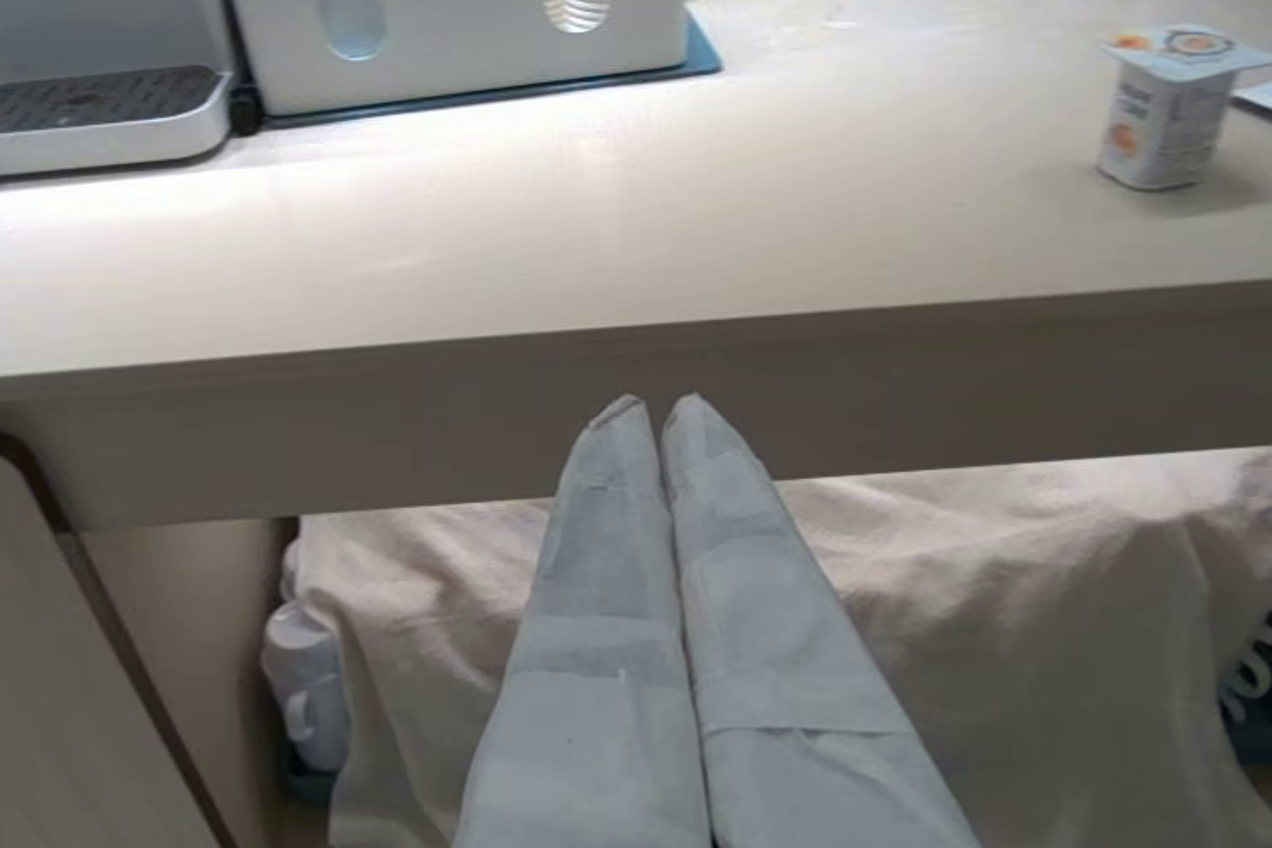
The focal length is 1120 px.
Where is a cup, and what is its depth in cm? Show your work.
Pixel: (1166, 106)
Edge pixels: (1116, 73), (1219, 135)
Span in pixels = sqrt((1219 - 1116)^2 + (135 - 73)^2) = 120 px
Real span ≈ 5.8 cm
Distance from the camera = focal length * real span / span in pixels = 1120 * 5.8 / 120 = 54.1 cm
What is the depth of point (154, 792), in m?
0.73
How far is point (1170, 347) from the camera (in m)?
0.51
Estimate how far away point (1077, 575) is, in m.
0.78
